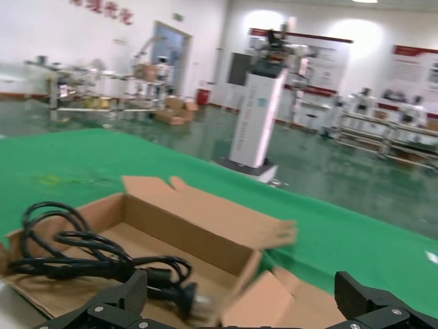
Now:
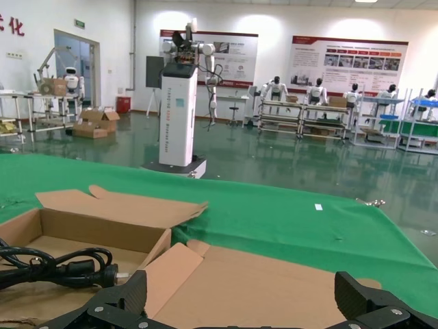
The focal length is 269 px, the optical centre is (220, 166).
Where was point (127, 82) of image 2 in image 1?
[210, 76]
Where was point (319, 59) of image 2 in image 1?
[423, 74]
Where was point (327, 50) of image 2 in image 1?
[434, 64]
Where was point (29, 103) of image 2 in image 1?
[123, 84]
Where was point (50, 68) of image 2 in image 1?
[147, 55]
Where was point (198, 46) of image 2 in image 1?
[290, 46]
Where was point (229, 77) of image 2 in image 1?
[312, 83]
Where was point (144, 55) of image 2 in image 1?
[230, 51]
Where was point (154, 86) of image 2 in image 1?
[235, 83]
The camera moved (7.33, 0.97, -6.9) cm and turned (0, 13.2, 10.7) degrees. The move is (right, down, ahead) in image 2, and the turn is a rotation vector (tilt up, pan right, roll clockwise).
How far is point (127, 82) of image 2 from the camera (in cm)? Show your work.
In image 1: (210, 76)
Lens distortion: small
Without the rotation = (210, 76) rotated by (0, -13.2, -10.7) degrees = (129, 82)
Shift in x = 129 - 127 = 2 px, too small to triangulate
Depth by eye ≈ 683.1 cm
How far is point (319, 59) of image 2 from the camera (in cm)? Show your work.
In image 1: (423, 74)
Lens distortion: small
Without the rotation = (423, 74) rotated by (0, -13.2, -10.7) degrees = (322, 59)
Shift in x = 322 - 319 = 3 px, too small to triangulate
Depth by eye ≈ 598.5 cm
